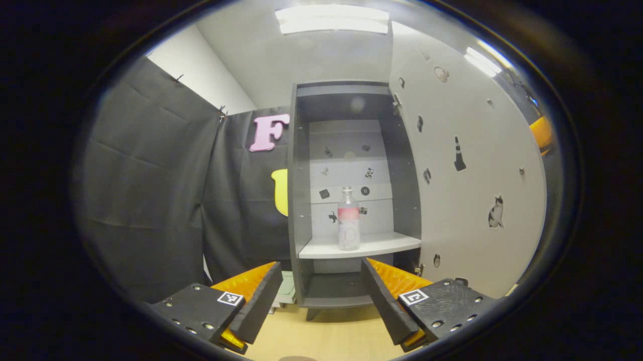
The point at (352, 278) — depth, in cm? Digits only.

54.7

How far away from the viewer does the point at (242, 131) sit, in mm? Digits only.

1096

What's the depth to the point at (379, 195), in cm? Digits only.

68.8

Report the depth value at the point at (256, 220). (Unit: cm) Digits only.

90.1

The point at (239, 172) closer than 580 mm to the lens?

No.

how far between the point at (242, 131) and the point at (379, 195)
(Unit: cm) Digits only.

109.9

